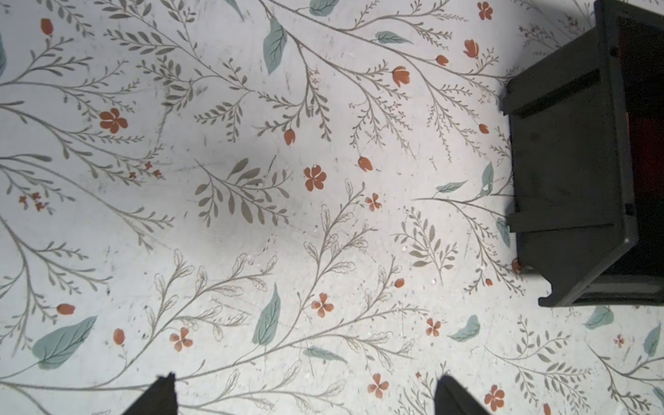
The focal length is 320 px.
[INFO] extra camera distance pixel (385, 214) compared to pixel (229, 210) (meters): 0.036
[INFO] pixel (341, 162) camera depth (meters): 0.225
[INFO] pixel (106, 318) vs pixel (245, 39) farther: pixel (245, 39)
